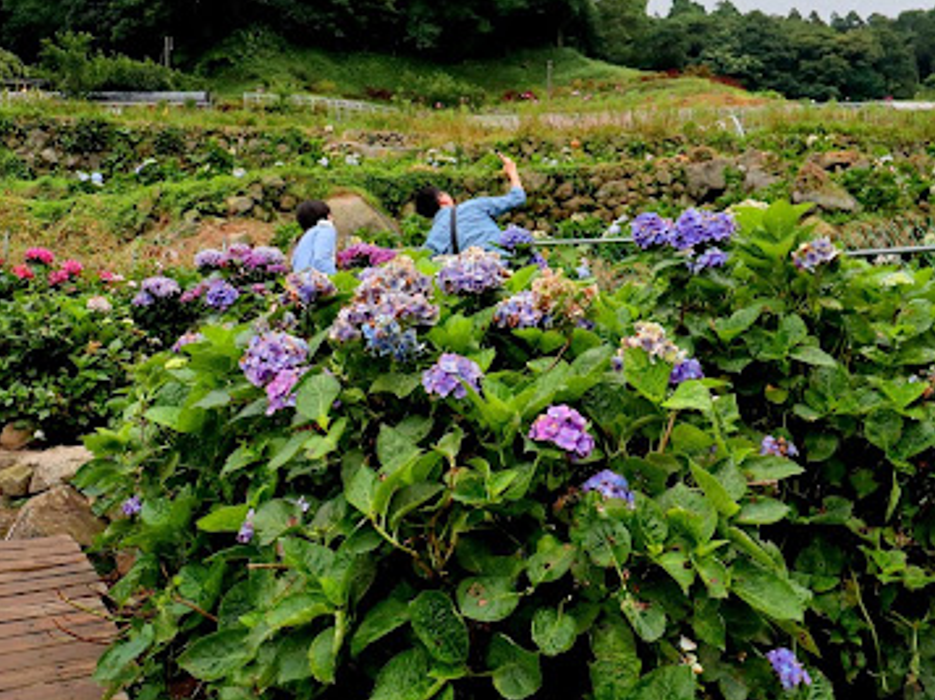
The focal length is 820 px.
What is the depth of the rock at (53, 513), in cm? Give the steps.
Edge pixels: (15, 515), (103, 526)
Physical span ≈ 34.4 cm
Apparent span = √((103 - 15)² + (526 - 515)²) = 89 px
Distance from the camera = focal length · physical span / apparent span = 820 · 34.4 / 89 = 316.9 cm
